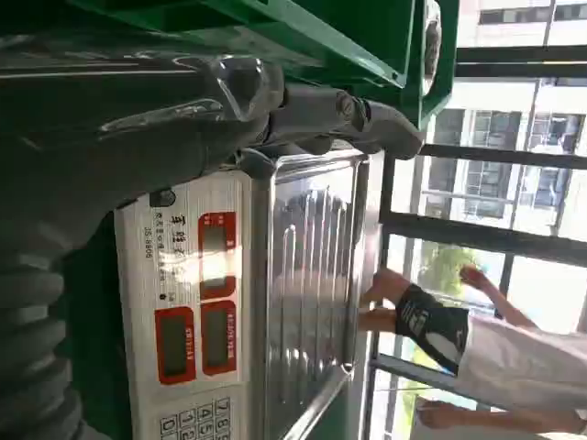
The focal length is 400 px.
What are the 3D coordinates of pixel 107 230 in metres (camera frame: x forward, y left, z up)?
(0.288, 0.131, -0.007)

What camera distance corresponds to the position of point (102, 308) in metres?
0.293

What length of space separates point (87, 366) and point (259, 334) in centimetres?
12.8

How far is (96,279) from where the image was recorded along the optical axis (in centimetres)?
28.6

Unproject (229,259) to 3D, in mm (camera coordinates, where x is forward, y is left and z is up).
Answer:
(307, 48, -30)

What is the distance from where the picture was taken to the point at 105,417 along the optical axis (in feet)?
1.015

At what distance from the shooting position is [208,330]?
312 mm

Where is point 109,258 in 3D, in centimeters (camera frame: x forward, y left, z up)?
(29.2, 13.2, -2.8)

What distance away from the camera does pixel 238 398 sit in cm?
34.1

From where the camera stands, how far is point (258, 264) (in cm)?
32.0

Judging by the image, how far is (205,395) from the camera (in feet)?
1.065

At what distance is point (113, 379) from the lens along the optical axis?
310 millimetres

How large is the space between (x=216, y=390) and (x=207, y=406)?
16mm

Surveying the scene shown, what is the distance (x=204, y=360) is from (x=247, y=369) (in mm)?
41

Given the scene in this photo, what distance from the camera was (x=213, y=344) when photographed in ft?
1.041
